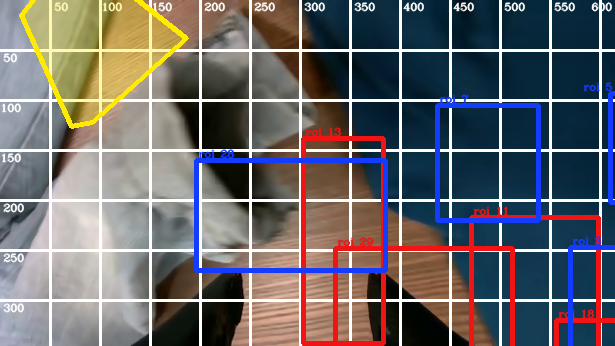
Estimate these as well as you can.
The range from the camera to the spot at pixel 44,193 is 254 millimetres.
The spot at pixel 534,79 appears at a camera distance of 151 millimetres.
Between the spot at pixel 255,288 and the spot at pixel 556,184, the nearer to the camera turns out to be the spot at pixel 556,184.
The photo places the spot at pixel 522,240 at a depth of 179 millimetres.
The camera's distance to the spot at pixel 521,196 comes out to 171 millimetres.
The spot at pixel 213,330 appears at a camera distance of 72 millimetres.
